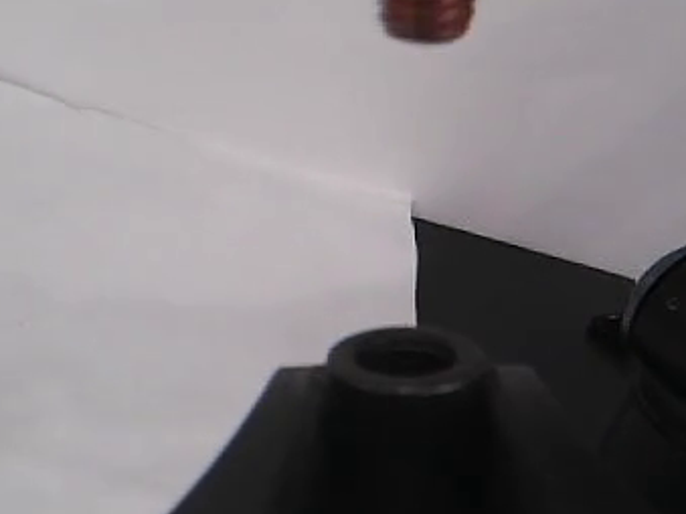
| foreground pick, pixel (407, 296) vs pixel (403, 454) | Pixel (403, 454) |
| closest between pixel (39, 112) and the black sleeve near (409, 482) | The black sleeve near (409, 482) |
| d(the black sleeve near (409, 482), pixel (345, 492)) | 0.8 cm |
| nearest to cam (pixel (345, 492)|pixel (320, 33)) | Pixel (345, 492) |
